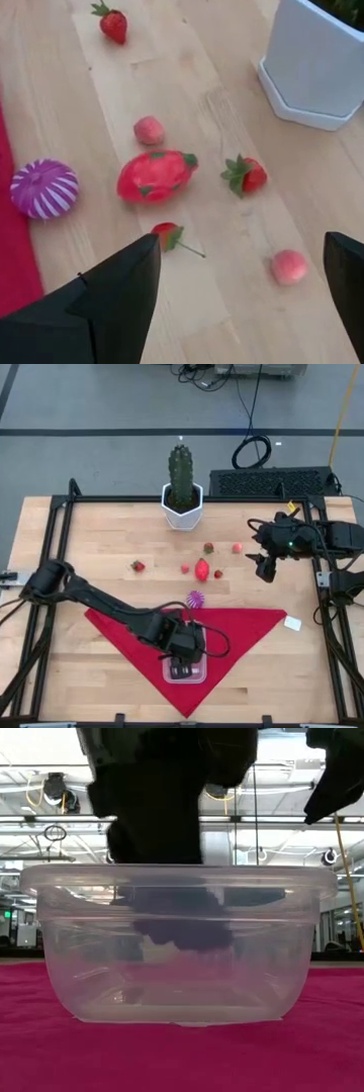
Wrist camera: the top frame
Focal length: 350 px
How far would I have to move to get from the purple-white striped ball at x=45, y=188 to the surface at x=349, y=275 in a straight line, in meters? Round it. 0.27 meters
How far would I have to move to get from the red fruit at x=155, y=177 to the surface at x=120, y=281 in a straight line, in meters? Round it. 0.23 meters
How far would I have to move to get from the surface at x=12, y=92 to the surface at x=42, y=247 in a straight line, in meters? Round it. 0.18 meters
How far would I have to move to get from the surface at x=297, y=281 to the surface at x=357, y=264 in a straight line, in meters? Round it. 0.23 meters
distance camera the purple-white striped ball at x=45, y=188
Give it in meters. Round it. 0.30 meters
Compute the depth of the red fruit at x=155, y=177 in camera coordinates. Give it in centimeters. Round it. 31 centimeters
